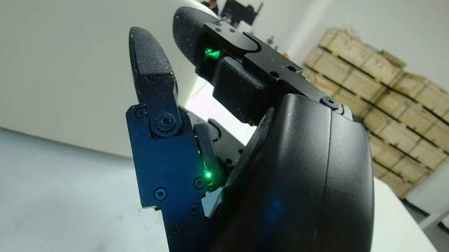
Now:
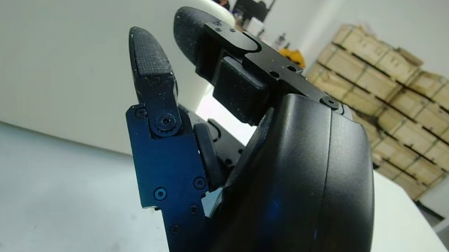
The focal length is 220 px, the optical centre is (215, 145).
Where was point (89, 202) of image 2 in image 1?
[74, 202]
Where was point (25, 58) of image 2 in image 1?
[8, 57]
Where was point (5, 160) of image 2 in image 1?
out of view
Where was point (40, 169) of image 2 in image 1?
[23, 170]
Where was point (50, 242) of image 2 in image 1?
[33, 242]
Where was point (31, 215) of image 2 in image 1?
[13, 216]
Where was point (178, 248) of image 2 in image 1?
on the gripper
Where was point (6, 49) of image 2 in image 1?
out of view
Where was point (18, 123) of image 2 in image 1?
[0, 123]
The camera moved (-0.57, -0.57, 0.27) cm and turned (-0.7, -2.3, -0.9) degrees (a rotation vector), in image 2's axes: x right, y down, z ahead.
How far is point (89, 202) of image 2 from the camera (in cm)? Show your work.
Match in image 1: (74, 202)
Lens distortion: small
Corrected for the turn = (74, 202) rotated by (0.7, 2.3, 0.9) degrees = (86, 196)
Shift in y = 196 - 202 = -6 px, too small to triangulate
Depth by eye ≈ 23.7 cm
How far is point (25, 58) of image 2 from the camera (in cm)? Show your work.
Match in image 1: (8, 57)
Lens distortion: too large to triangulate
Depth by eye ≈ 22.0 cm
